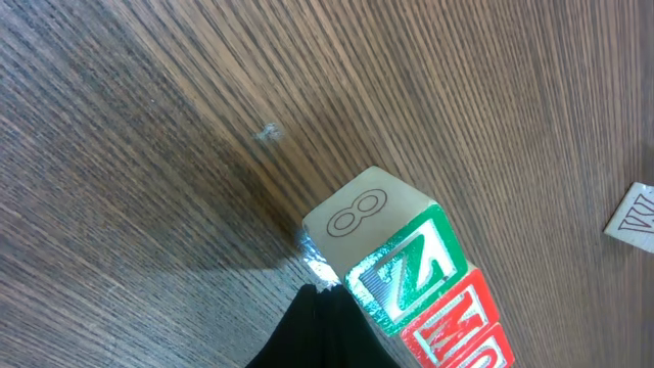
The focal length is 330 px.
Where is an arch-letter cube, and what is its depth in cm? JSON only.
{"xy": [380, 231], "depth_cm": 8.1}
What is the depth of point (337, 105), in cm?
9.5
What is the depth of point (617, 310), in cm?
22.4
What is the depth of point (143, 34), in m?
0.07
